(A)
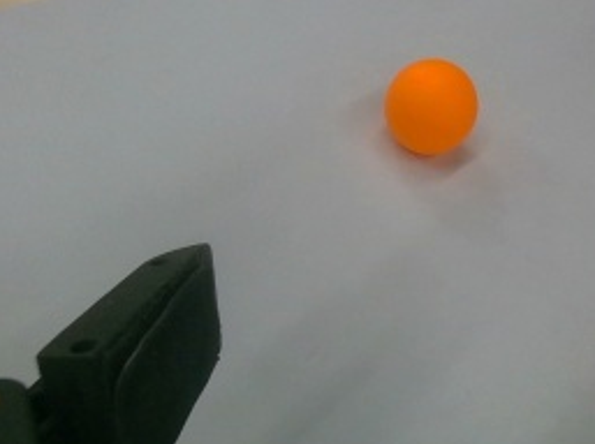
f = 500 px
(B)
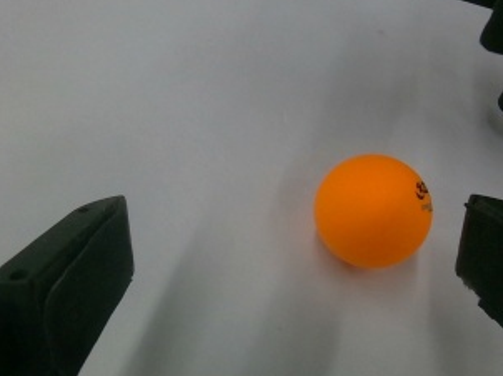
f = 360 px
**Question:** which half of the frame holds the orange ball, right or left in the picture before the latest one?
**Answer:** right

